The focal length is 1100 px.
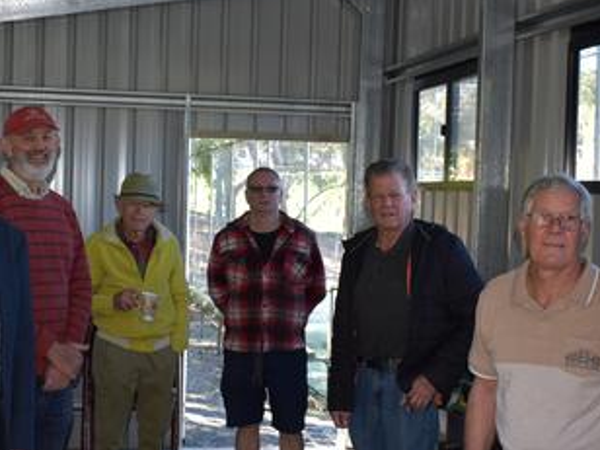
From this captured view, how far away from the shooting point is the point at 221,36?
698 cm

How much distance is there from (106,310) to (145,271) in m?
0.24

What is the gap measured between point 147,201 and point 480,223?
4.93 ft

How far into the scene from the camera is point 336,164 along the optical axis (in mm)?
7297

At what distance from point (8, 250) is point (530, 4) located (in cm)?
273

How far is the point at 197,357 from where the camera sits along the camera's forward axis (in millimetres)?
7568

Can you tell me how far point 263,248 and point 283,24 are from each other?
2.23m

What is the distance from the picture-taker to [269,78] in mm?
7052

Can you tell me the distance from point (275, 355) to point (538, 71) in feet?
5.94

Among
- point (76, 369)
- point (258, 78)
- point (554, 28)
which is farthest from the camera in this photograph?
point (258, 78)

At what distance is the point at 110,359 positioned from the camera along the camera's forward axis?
4780 millimetres

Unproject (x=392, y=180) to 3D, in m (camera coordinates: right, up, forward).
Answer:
(0.33, 0.16, 3.89)

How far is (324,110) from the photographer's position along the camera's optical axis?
711 centimetres

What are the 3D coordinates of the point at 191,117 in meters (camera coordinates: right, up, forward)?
(-0.68, 0.67, 6.97)

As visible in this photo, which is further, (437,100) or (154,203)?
(437,100)

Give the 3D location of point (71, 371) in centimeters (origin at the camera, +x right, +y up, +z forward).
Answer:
(-79, -50, 376)

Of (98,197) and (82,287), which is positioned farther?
(98,197)

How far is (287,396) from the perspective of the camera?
529 cm

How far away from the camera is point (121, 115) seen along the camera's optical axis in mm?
6870

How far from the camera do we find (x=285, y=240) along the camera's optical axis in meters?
5.30

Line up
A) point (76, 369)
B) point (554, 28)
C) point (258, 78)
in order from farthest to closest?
1. point (258, 78)
2. point (554, 28)
3. point (76, 369)

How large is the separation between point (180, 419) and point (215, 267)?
4.53ft

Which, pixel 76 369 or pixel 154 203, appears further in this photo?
pixel 154 203
